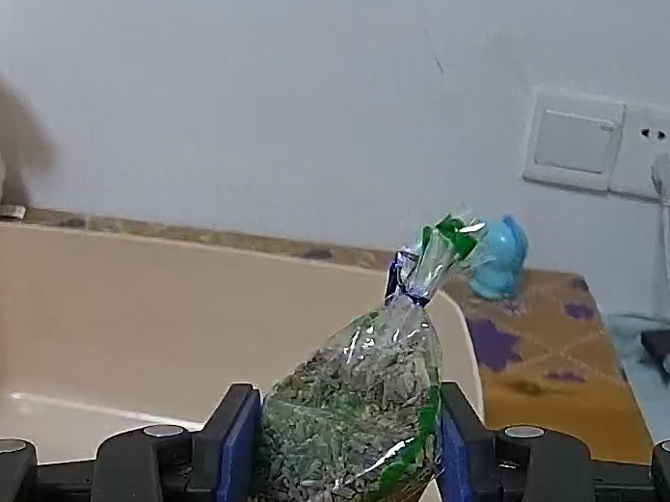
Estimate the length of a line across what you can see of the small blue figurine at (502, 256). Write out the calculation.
True size ≈ 7.2 cm
Opposite edges: (487, 297), (515, 221)
Size in the image = √((515 − 487)² + (297 − 221)²) = 81 px
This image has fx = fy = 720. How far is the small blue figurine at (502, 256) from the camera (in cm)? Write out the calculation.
Distance from the camera = focal length × true size ÷ size in the image = 720 × 7.2 ÷ 81 = 64.0 cm
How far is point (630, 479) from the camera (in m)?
0.087
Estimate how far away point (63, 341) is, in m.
0.406
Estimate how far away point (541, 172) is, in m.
0.657
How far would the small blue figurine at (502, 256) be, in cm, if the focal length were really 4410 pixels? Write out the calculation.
Distance from the camera = focal length × true size ÷ size in the image = 4410 × 7.2 ÷ 81 = 392.0 cm
